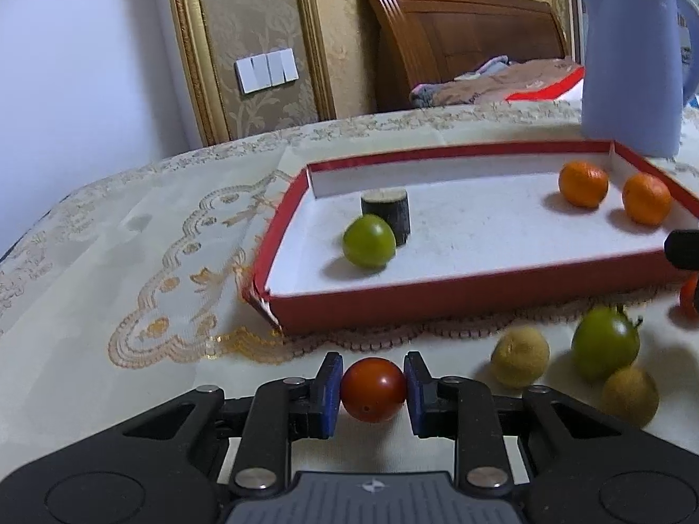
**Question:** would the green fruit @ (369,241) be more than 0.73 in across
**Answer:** yes

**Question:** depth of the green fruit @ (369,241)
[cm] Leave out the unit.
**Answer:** 24.5

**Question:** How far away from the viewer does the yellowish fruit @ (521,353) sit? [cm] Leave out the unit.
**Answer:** 16.3

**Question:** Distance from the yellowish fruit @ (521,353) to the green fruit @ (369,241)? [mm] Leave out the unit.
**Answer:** 120

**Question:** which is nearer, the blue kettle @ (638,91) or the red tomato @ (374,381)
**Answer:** red tomato

